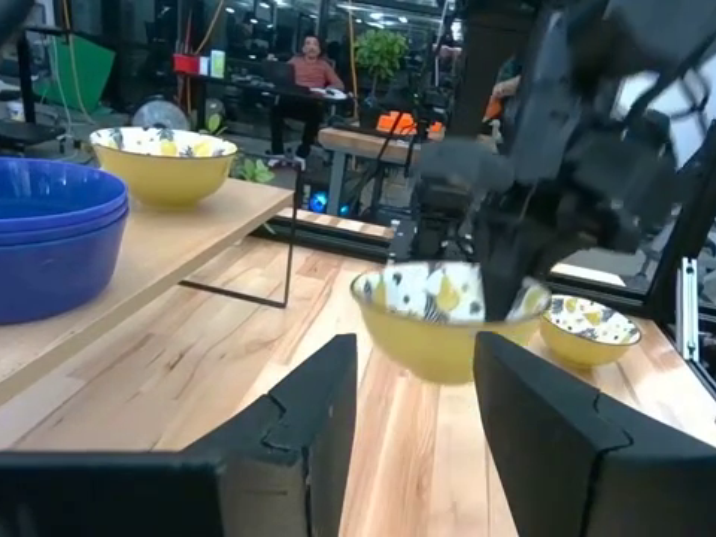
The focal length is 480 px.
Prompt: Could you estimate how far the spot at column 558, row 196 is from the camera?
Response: 300 millimetres

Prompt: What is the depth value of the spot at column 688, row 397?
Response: 552 millimetres

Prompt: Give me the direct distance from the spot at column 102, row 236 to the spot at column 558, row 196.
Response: 268 millimetres

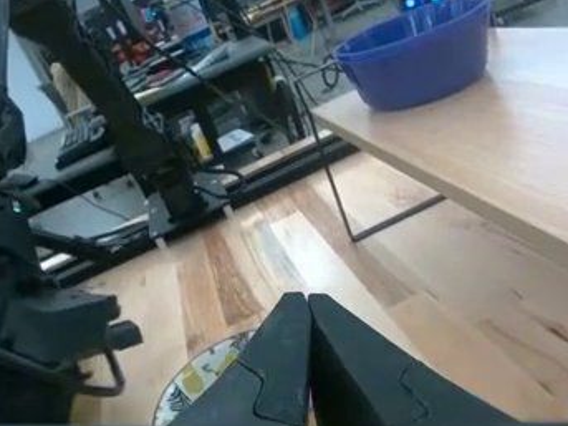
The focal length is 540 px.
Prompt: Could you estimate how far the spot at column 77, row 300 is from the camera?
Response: 345 millimetres

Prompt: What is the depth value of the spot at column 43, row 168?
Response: 1312 millimetres

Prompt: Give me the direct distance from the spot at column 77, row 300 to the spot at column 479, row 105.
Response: 291 millimetres

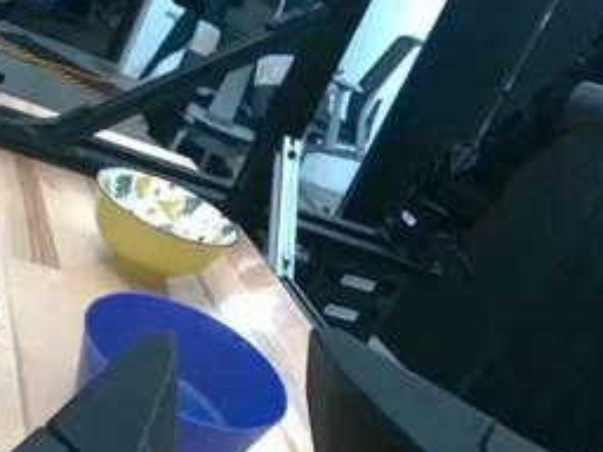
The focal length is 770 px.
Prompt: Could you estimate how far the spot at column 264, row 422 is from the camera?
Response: 425 millimetres

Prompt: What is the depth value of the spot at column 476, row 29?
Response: 3126 millimetres

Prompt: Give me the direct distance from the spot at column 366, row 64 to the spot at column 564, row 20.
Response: 1118 millimetres

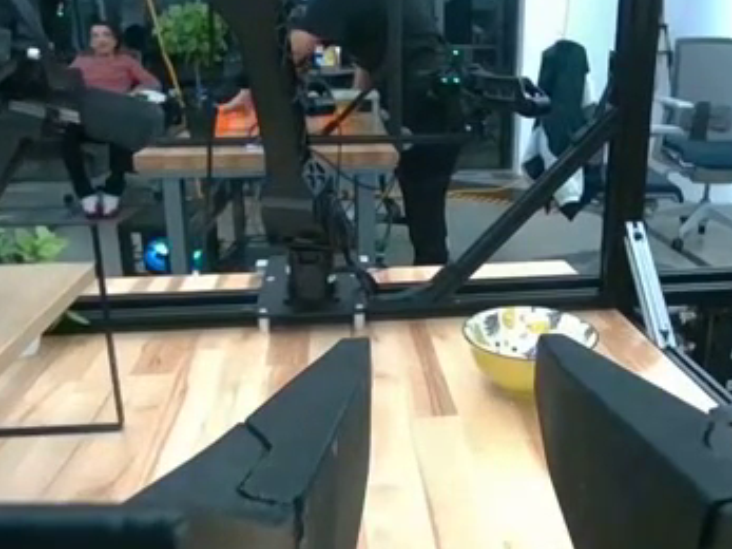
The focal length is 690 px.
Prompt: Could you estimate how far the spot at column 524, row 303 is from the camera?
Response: 831 millimetres

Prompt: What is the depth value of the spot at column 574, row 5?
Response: 4351 millimetres

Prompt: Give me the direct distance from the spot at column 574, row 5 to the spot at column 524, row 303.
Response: 4124 millimetres

